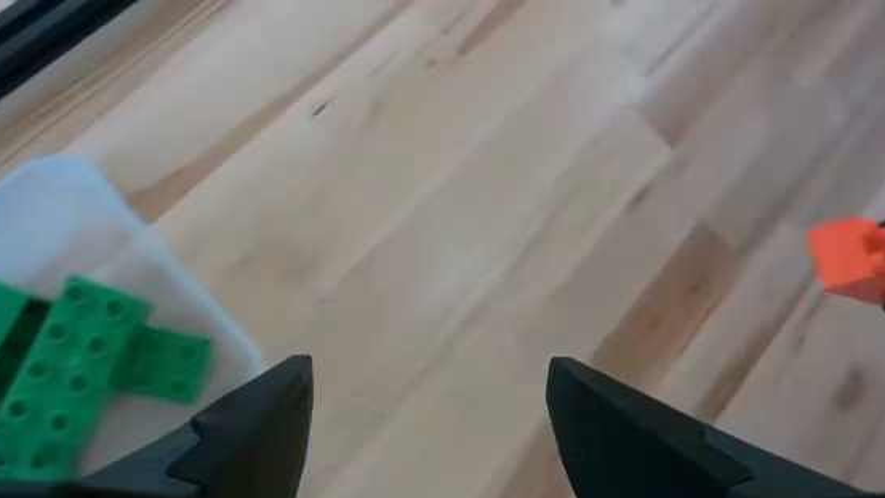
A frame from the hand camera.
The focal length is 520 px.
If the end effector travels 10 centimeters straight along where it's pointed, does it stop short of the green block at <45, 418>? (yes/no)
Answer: No
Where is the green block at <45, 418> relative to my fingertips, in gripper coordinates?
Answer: 5.9 inches left, then 2.5 inches down, then 3.1 inches forward
